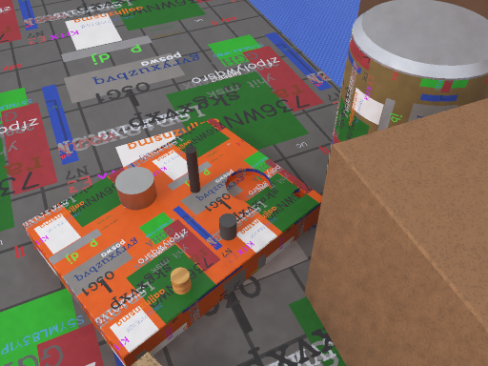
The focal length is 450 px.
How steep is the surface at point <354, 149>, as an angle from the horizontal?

0°

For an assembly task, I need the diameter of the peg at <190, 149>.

0.6 cm

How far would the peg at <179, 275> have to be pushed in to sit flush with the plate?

1.0 cm

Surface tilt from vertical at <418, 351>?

0°

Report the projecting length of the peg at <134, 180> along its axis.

1.4 cm

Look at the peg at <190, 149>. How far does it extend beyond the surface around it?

3.2 cm

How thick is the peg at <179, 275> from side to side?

0.9 cm

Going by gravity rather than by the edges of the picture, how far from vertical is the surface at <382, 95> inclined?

0°

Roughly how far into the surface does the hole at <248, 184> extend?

0.6 cm

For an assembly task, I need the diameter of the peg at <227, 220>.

0.9 cm

